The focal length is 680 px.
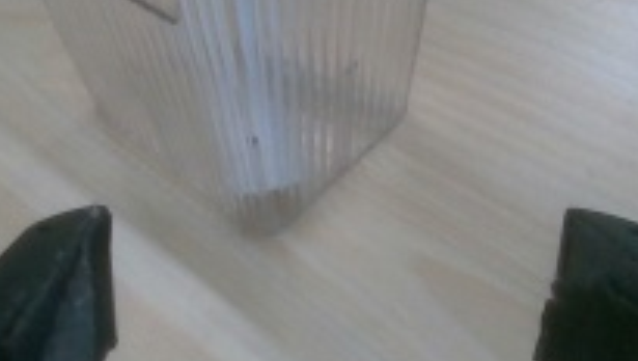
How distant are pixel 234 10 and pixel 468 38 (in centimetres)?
15.9

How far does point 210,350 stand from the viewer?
0.666 feet

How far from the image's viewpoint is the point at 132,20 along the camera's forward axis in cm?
17.8

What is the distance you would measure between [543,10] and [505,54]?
32mm

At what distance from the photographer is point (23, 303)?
0.228 ft

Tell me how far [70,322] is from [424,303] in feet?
0.485

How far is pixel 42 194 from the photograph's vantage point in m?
0.241

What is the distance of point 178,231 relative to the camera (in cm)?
22.9

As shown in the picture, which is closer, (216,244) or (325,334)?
(325,334)

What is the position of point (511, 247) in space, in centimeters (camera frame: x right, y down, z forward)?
(6.2, 2.2, 22.3)

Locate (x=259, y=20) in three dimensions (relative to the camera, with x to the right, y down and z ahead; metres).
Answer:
(-0.014, -0.036, 0.152)

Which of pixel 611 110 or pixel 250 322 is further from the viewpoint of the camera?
pixel 611 110

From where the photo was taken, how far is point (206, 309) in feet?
0.693

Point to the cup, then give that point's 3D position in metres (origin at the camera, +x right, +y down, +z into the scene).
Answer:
(234,17), at (-0.019, -0.036, 0.149)

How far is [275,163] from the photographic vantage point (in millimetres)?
199

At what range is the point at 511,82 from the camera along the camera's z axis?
26.8 cm

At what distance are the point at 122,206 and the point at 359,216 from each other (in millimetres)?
83

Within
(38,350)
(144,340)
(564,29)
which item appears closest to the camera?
(38,350)
